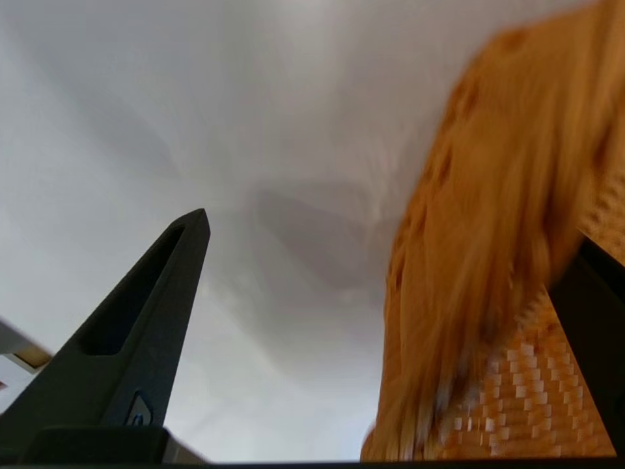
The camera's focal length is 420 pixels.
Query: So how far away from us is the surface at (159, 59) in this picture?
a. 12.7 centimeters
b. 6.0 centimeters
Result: a
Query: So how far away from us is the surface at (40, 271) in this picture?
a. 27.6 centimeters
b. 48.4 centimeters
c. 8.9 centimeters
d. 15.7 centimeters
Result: d
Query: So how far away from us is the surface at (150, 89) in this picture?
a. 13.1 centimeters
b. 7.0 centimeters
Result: a
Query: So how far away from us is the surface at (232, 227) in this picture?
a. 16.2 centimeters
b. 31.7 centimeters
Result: a
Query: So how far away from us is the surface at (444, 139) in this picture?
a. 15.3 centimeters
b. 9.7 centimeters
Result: a
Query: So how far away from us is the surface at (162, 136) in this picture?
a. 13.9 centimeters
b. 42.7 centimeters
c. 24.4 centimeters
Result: a
